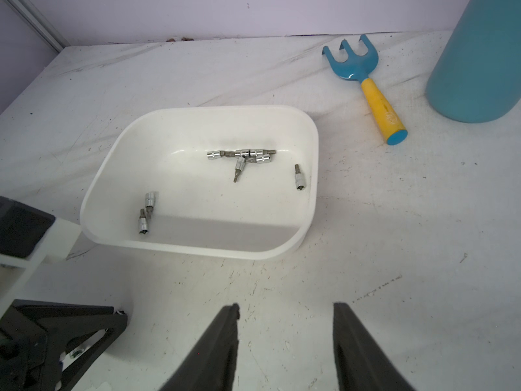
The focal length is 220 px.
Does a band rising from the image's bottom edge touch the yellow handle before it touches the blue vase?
Yes.
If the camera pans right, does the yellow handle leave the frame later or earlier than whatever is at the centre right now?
Later.
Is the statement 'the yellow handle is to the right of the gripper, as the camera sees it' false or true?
True.
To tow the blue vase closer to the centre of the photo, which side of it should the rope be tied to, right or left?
Left.
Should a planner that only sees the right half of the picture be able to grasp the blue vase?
Yes.
